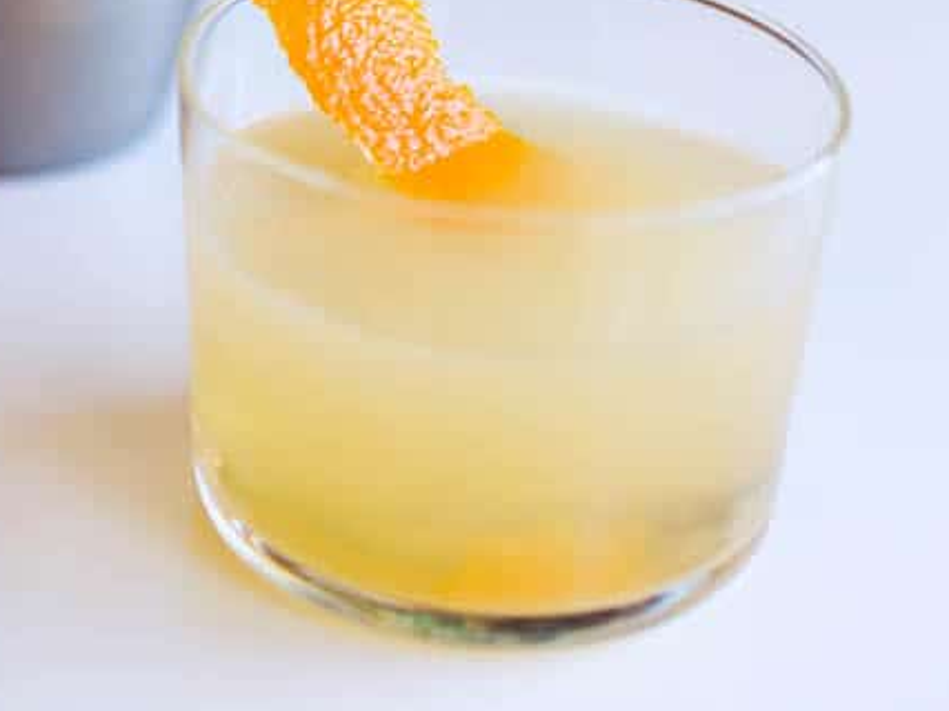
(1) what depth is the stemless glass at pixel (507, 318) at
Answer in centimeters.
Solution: Looks like 50.8 cm.
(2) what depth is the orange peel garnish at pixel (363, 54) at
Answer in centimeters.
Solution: Looks like 53.6 cm.
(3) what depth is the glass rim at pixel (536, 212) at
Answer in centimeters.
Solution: Looks like 50.7 cm.
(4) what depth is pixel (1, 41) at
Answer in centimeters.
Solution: Looks like 63.5 cm.
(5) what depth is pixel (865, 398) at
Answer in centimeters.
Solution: Looks like 59.3 cm.
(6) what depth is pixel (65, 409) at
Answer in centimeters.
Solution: Looks like 58.0 cm.
